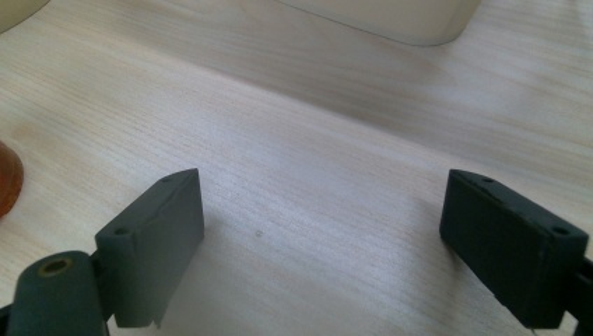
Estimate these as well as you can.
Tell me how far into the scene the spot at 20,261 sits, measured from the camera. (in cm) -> 10.6 cm
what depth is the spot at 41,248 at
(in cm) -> 10.8 cm
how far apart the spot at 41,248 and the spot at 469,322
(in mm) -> 149 mm
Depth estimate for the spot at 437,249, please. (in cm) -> 10.7 cm
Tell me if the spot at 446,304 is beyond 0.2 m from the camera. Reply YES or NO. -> NO
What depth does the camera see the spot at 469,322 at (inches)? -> 3.8 in
